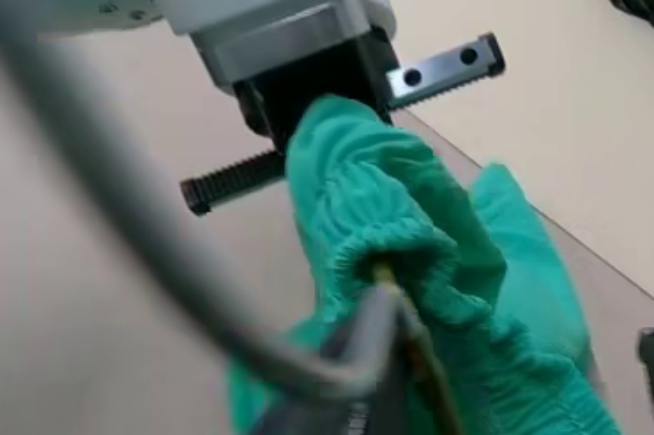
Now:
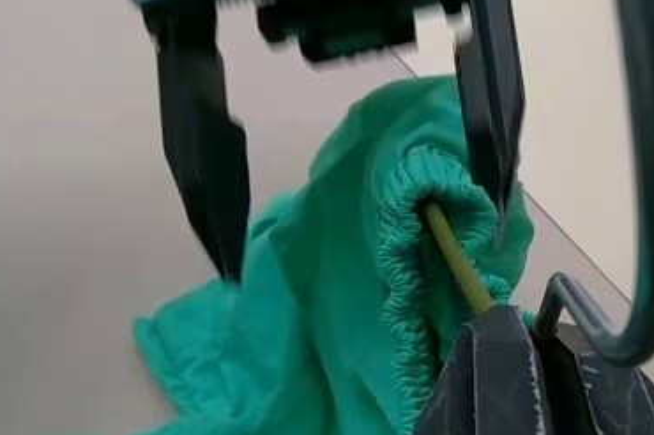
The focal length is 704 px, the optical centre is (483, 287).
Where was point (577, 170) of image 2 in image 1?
[550, 150]
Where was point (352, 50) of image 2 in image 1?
moved
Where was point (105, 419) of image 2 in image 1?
out of view
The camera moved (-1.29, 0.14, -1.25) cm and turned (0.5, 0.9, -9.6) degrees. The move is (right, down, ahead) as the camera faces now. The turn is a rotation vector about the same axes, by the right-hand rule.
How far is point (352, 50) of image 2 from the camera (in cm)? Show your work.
Same point in image 1: it moved, so can't triangulate
Depth: about 21.7 cm
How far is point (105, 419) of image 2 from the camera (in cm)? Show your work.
Same point in image 1: out of view, so can't triangulate
Depth: about 29.8 cm
